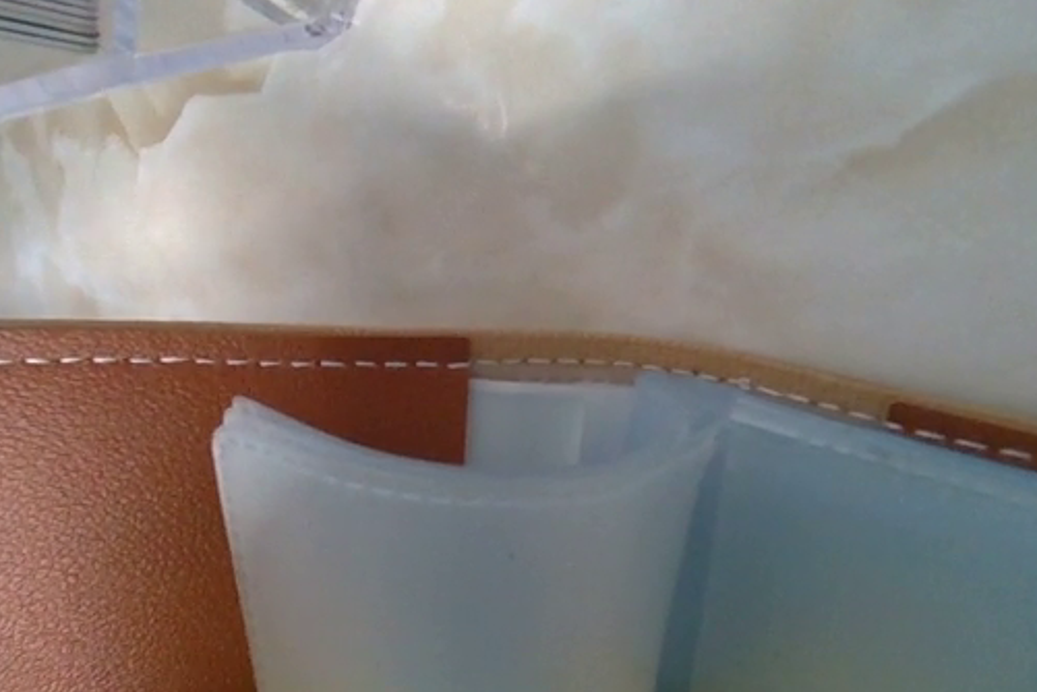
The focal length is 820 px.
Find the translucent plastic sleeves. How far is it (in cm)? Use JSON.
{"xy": [452, 603], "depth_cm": 6.7}
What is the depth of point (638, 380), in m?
0.085
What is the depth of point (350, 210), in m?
0.110
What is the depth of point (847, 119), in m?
0.070
